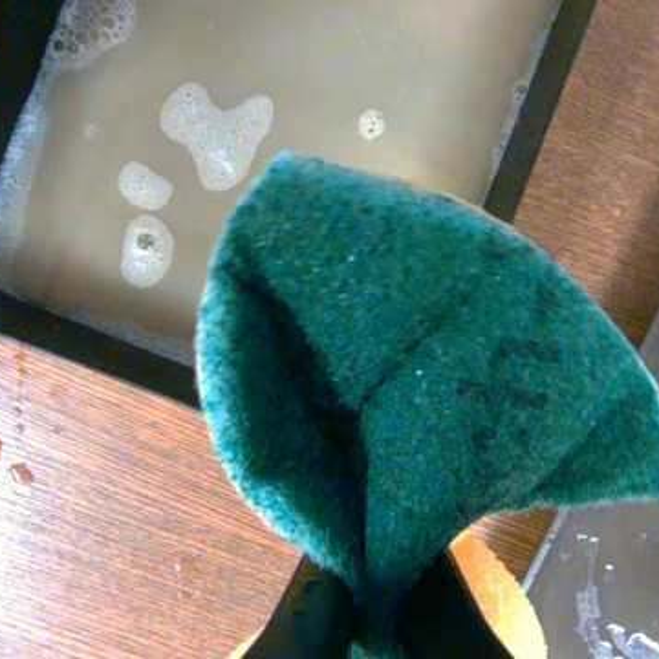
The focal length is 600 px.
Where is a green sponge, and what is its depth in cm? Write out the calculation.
Location: (429, 392)
Opposite edges: (270, 522), (553, 264)
Apparent span = √((553 − 270)² + (522 − 264)²) = 383 px
Physical span ≈ 5.0 cm
Depth = focal length × physical span / apparent span = 600 × 5.0 / 383 = 7.8 cm
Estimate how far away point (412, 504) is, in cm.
7.7
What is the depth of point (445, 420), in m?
0.08
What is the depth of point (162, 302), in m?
0.23
